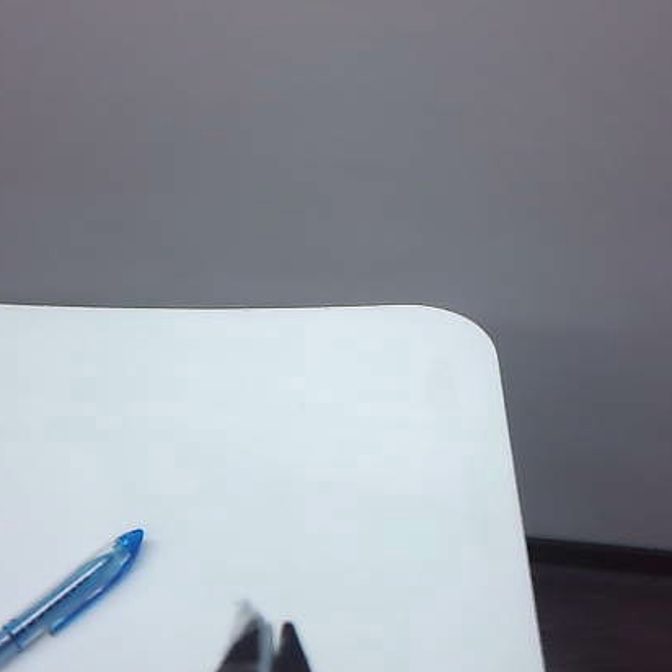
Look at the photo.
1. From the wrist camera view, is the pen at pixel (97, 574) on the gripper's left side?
yes
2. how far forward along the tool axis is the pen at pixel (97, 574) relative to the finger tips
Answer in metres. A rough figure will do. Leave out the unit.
0.16
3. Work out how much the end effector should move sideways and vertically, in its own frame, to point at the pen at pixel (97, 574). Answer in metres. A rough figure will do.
left: 0.10, down: 0.17
